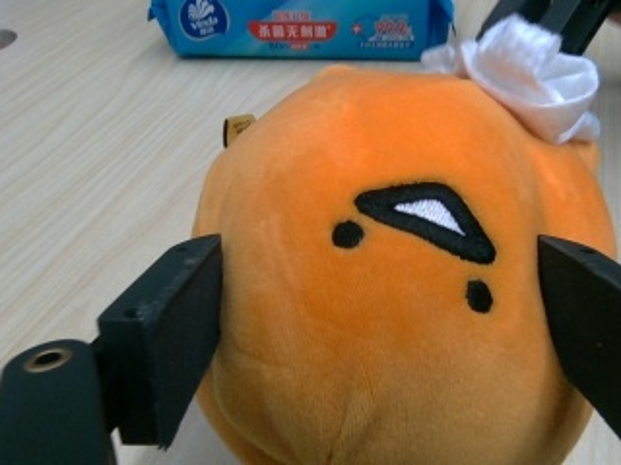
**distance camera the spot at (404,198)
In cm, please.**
Approx. 8.1 centimetres.

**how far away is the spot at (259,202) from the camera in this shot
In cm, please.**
Approx. 8.6 centimetres.

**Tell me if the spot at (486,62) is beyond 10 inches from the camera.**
No.

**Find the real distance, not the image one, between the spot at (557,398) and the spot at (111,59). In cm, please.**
Approx. 36.2 centimetres.

